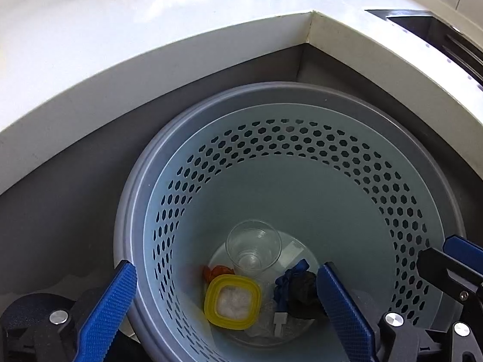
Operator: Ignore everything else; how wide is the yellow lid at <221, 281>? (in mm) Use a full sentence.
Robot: A gripper closing on the yellow lid at <221, 281> needs an opening of about 75 mm.
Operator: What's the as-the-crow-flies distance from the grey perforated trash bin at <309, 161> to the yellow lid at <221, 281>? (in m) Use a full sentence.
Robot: The yellow lid at <221, 281> lies at a distance from the grey perforated trash bin at <309, 161> of about 0.193 m.
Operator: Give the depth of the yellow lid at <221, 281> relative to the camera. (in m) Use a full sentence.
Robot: The yellow lid at <221, 281> lies at roughly 0.342 m from the camera.
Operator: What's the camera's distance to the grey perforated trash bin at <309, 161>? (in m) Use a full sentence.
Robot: The estimated depth of the grey perforated trash bin at <309, 161> from the camera is 0.288 m.
